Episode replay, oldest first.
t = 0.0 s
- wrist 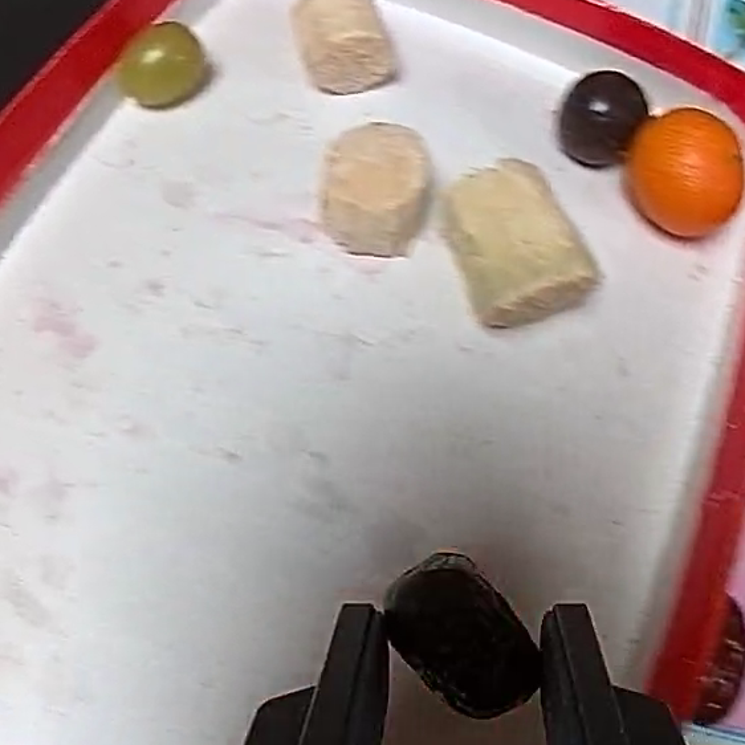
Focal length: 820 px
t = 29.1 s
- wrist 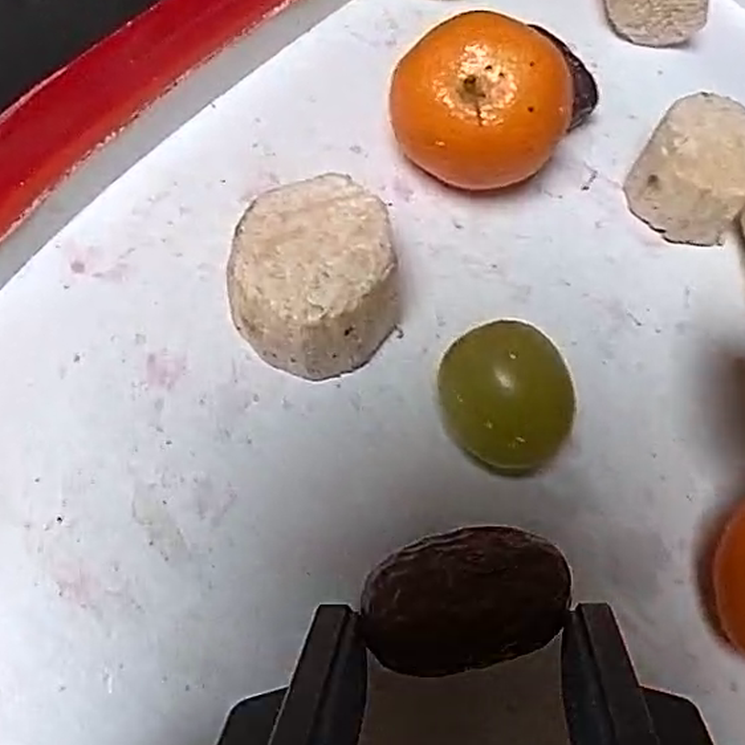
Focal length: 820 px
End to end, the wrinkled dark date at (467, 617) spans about 1.2 inches.
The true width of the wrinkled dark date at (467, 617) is 0.9 inches.
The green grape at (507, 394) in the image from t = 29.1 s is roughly 1.1 inches across.
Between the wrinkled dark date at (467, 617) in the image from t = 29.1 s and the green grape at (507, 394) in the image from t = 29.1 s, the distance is 1.6 inches.
